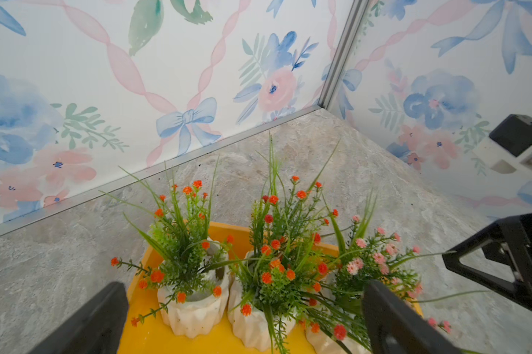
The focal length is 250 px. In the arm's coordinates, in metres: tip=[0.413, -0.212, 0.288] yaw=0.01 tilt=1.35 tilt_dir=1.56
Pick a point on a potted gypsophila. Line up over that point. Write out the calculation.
Potted gypsophila: pixel (190, 277)
Spot straight below the gripper: below the picture
Offset right in the picture: about -0.037 m
Offset up in the picture: about 0.072 m
Picture right, in the arm's axes = (cos(yaw), sin(yaw)) = (cos(0.01), sin(0.01)) = (1.000, 0.010)
Picture up, in the arm's axes = (-sin(yaw), cos(yaw)) = (-0.010, 1.000)
Move = offset right * picture right + offset up * picture up = -0.037 * (1.000, 0.010) + 0.072 * (-0.010, 1.000) = (-0.038, 0.072) m
Target = tip + move = (0.413, -0.212) + (-0.038, 0.072) = (0.375, -0.140) m
Distance to move = sqrt((-0.038)^2 + 0.072^2) = 0.081 m
Lined up to begin with (within 0.02 m)? 0.081 >= 0.02, so no
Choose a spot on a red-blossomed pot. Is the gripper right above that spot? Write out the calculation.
Red-blossomed pot: pixel (193, 317)
Spot straight below the gripper: below the picture
Offset right in the picture: about -0.033 m
Offset up in the picture: about 0.058 m
Picture right, in the arm's axes = (cos(yaw), sin(yaw)) = (cos(0.01), sin(0.01)) = (1.000, 0.010)
Picture up, in the arm's axes = (-sin(yaw), cos(yaw)) = (-0.010, 1.000)
Move = offset right * picture right + offset up * picture up = -0.033 * (1.000, 0.010) + 0.058 * (-0.010, 1.000) = (-0.034, 0.058) m
Target = tip + move = (0.413, -0.212) + (-0.034, 0.058) = (0.379, -0.154) m
Distance to move = sqrt((-0.034)^2 + 0.058^2) = 0.067 m
Lined up (within 0.02 m)? 0.067 >= 0.02, so no
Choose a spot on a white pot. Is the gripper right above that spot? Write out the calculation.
White pot: pixel (249, 327)
Spot straight below the gripper: below the picture
Offset right in the picture: about 0.030 m
Offset up in the picture: about 0.055 m
Picture right, in the arm's axes = (cos(yaw), sin(yaw)) = (cos(0.01), sin(0.01)) = (1.000, 0.010)
Picture up, in the arm's axes = (-sin(yaw), cos(yaw)) = (-0.010, 1.000)
Move = offset right * picture right + offset up * picture up = 0.030 * (1.000, 0.010) + 0.055 * (-0.010, 1.000) = (0.029, 0.055) m
Target = tip + move = (0.413, -0.212) + (0.029, 0.055) = (0.442, -0.157) m
Distance to move = sqrt(0.029^2 + 0.055^2) = 0.062 m
Lined up (within 0.02 m)? 0.062 >= 0.02, so no
